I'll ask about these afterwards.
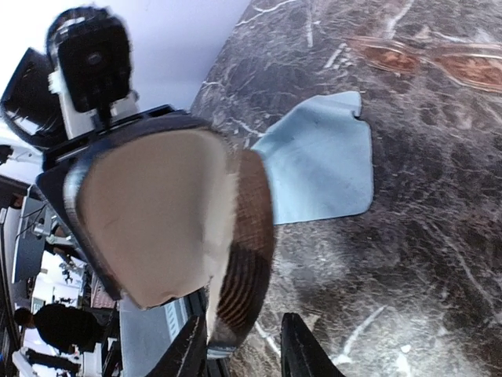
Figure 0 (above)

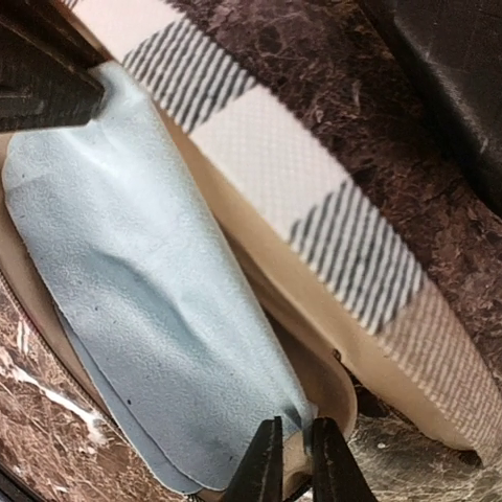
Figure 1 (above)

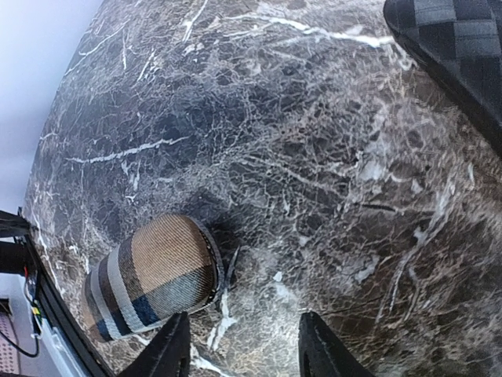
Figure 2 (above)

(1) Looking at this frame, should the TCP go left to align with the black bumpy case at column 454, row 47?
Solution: No.
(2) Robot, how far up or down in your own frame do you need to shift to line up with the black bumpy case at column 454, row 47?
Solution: Up 0.11 m.
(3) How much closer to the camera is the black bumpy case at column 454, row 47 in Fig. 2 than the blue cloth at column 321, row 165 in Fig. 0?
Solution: 0.14 m.
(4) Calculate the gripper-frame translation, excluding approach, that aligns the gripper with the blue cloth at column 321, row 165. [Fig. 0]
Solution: Right 0.07 m, up 0.01 m.
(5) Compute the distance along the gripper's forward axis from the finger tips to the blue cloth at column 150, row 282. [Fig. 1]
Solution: Approximately 0.03 m.
